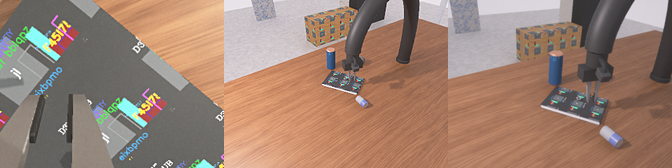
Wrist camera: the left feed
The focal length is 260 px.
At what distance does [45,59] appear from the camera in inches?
6.12

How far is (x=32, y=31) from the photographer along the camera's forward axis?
0.486 feet

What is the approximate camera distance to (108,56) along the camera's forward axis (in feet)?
0.523

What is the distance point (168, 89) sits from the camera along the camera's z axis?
0.172 m

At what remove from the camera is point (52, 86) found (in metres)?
0.163
